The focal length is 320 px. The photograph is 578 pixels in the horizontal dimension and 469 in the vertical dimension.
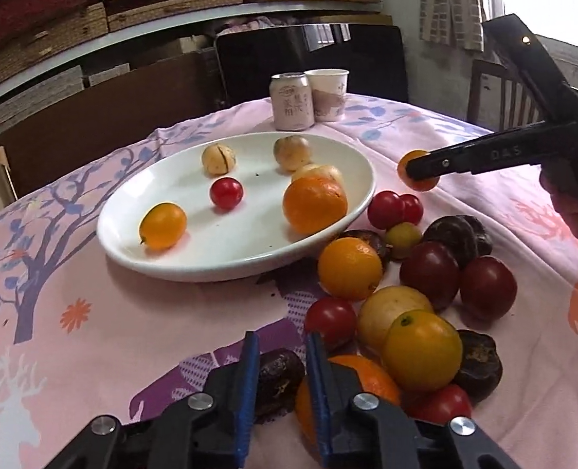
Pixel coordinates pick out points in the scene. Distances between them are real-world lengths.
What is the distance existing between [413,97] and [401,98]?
12.8cm

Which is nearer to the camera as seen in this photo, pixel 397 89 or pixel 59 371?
pixel 59 371

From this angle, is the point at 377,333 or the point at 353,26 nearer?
the point at 377,333

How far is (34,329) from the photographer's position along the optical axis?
0.191m

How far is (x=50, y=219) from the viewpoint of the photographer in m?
0.346

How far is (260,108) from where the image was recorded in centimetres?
61.4

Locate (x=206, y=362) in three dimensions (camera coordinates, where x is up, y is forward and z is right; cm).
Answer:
(-7.4, 16.8, -4.8)

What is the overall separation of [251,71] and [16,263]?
1.048m

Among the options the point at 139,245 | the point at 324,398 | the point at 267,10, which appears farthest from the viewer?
the point at 267,10

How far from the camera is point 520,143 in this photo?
151 mm

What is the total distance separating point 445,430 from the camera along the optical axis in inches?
2.38

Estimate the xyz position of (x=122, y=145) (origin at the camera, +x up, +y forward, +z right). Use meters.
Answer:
(0.337, 1.009, -0.601)

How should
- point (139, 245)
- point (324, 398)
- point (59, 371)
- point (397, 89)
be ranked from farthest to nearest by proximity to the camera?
1. point (397, 89)
2. point (139, 245)
3. point (59, 371)
4. point (324, 398)

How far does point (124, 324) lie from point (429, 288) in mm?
201

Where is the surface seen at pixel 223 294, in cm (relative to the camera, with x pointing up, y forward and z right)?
(-4.1, 21.0, -4.5)

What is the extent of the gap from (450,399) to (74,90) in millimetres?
1301

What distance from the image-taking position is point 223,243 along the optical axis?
24.8 cm

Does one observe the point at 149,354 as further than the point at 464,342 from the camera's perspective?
Yes

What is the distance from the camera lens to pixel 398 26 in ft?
4.481

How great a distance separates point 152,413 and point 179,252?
0.433 ft

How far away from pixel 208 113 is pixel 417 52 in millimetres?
1128

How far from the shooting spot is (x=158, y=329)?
18.9 centimetres

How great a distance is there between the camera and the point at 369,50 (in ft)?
4.197
